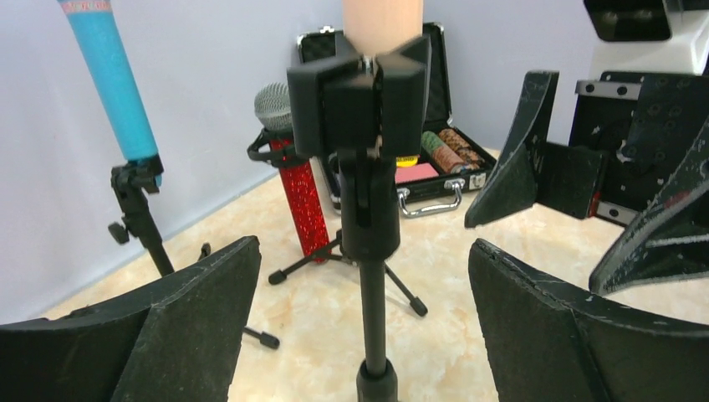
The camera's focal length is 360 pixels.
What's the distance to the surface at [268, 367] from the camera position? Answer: 0.37 m
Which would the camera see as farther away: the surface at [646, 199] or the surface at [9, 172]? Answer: the surface at [9, 172]
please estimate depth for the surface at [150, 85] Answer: 0.51 m
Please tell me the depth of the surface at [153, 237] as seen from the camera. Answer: 0.35 m
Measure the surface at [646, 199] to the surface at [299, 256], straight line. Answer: 0.39 m
